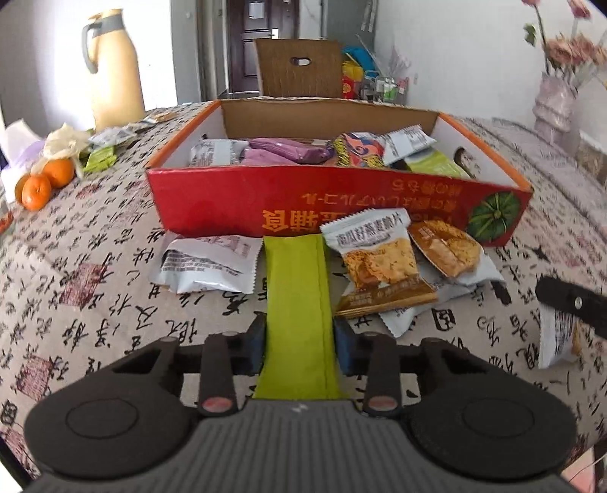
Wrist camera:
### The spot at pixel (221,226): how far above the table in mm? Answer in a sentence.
The spot at pixel (221,226) is 18 millimetres above the table.

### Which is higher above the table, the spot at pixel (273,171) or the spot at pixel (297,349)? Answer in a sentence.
Of the spot at pixel (273,171) and the spot at pixel (297,349), the spot at pixel (273,171) is higher.

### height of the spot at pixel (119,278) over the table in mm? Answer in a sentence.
Measured up from the table, the spot at pixel (119,278) is at 0 millimetres.

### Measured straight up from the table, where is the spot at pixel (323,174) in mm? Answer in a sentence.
Relative to the table, the height of the spot at pixel (323,174) is 64 millimetres.

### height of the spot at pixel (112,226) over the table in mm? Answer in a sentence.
The spot at pixel (112,226) is 0 millimetres above the table.

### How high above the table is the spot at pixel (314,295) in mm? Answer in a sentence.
Relative to the table, the height of the spot at pixel (314,295) is 27 millimetres.

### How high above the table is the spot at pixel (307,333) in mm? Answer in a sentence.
Relative to the table, the height of the spot at pixel (307,333) is 29 millimetres.

